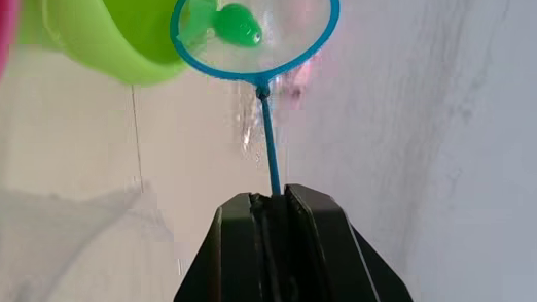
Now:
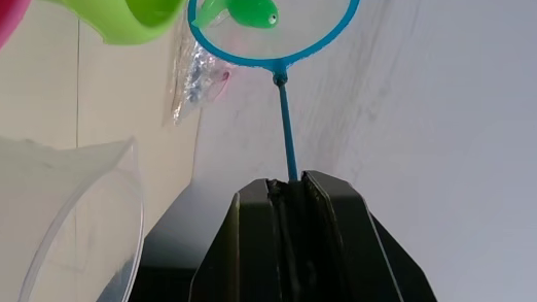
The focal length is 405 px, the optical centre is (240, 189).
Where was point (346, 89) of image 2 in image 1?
[431, 89]
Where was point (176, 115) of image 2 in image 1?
[246, 140]
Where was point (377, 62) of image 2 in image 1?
[465, 54]
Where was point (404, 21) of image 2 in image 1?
[494, 2]
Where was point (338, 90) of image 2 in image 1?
[423, 91]
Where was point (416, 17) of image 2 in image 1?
out of view
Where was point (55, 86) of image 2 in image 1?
[109, 130]
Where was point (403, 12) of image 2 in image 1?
out of view
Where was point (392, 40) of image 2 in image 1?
[481, 27]
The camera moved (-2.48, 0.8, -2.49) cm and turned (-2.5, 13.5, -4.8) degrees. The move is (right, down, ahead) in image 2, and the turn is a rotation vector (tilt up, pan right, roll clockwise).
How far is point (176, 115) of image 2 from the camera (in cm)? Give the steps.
Same point in image 1: (246, 140)
Lens distortion: small
Corrected for the turn = (246, 140) rotated by (2.5, -13.5, 4.8) degrees = (154, 117)
Parallax in x = 154 − 176 = -22 px
Pixels from centre = 154 − 240 = -86 px
Depth = (focal length × move right − pixels from centre × move ahead) ÷ parallax = (405 × (-2.48) − (-86) × (-2.49)) ÷ (-22) = (-1004.4 − 214.14) ÷ (-22) = -1218.54 ÷ (-22) = 55.4 cm
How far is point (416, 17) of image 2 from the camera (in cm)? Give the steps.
Same point in image 1: out of view, so can't triangulate
Depth ≈ 62.1 cm
